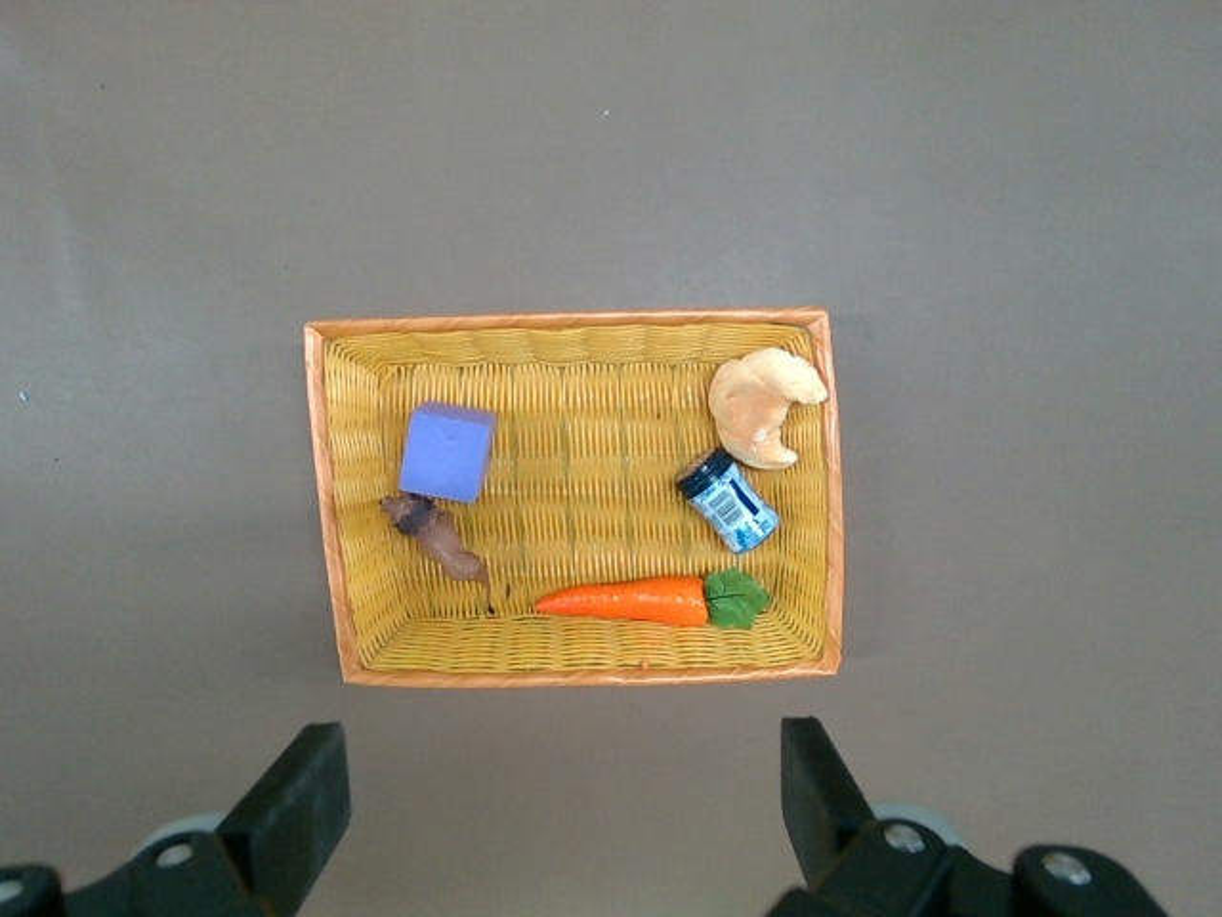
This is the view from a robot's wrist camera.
The estimated depth of the brown basket from the camera is 614 millimeters.
The real-world width of the brown basket is close to 397 millimeters.
